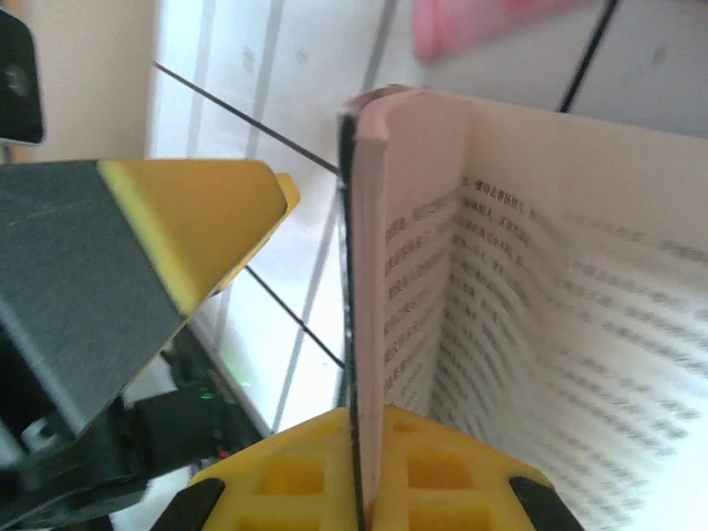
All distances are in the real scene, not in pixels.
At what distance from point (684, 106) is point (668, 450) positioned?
0.103 meters

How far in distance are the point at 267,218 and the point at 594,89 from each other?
0.116 metres

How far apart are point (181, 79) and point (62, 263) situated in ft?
1.174

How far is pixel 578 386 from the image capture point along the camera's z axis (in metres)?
0.152

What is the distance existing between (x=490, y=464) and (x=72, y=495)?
299 millimetres

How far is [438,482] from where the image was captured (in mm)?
72

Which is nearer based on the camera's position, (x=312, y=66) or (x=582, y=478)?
(x=582, y=478)

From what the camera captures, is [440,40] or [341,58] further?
[341,58]

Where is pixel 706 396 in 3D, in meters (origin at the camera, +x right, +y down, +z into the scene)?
(0.103, 0.037, 0.126)

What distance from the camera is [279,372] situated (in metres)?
0.307

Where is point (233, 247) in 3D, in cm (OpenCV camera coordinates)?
(-2.7, -0.5, 9.8)

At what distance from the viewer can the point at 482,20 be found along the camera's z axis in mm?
167

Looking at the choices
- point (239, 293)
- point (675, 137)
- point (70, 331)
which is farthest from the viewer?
point (239, 293)

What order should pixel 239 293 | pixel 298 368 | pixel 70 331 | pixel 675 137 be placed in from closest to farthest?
pixel 70 331 → pixel 675 137 → pixel 298 368 → pixel 239 293

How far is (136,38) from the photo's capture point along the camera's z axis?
449 mm

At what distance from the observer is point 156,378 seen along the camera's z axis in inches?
19.05

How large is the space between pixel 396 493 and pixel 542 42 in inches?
6.13

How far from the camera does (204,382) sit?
0.376 metres

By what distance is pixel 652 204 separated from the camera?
0.130 meters

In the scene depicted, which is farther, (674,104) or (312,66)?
(312,66)

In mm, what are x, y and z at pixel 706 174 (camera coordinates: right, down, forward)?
(98, -27, 121)

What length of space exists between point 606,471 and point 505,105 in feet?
0.439

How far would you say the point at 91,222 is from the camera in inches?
3.32
